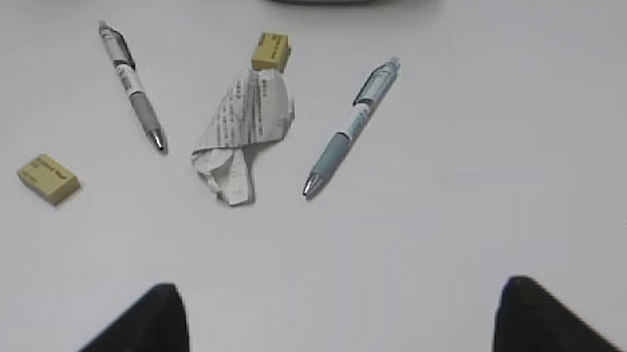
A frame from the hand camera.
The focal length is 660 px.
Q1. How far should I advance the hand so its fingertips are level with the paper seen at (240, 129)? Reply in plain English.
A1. The remaining forward travel before the fingers are even with the paper seen at (240, 129) is 30 centimeters.

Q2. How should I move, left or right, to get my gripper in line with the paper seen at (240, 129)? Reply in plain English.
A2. To reach the paper seen at (240, 129), the hand has to go left.

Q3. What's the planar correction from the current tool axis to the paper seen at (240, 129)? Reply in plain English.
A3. The alignment correction needed for the paper seen at (240, 129) in the tool frame is 6 centimeters to the left and 6 centimeters down.

